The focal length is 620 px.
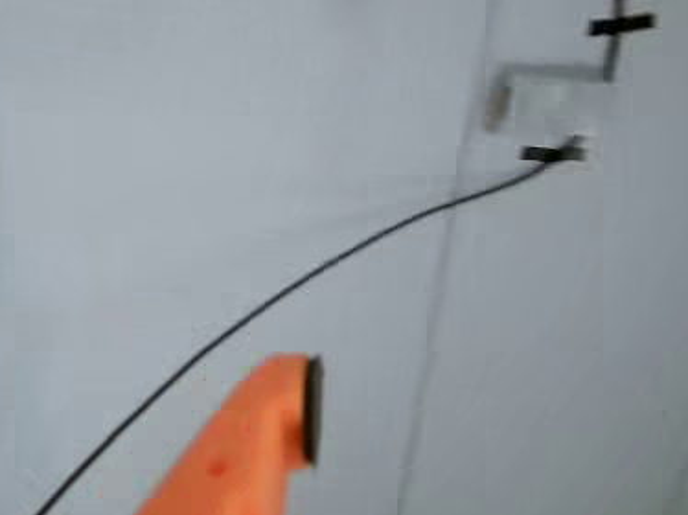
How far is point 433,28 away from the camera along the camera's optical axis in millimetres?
542

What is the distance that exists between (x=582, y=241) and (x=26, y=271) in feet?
1.837

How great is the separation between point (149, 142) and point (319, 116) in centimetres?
14.8

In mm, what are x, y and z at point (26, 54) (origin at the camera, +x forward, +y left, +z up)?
(500, 247, 159)

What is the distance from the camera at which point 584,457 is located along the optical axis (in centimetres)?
86.4

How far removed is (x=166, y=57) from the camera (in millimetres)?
521

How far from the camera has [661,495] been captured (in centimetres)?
93.5

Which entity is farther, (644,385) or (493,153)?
(644,385)

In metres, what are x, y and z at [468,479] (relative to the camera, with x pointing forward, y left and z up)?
(0.845, -0.166, -0.294)

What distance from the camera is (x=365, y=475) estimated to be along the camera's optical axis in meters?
0.806

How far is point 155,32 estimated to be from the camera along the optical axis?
1.669ft

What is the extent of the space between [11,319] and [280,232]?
0.801ft

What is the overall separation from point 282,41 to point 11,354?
0.362 m

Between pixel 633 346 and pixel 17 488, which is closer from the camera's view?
pixel 17 488

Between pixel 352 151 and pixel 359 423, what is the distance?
34.5 cm

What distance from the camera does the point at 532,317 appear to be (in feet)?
2.390

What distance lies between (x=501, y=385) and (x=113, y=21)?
1.902ft

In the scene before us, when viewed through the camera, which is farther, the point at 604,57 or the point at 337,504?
the point at 337,504

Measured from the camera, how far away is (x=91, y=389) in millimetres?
667

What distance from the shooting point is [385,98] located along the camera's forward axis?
0.566 m

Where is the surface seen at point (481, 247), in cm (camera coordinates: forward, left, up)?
(66.8, -14.8, 1.1)
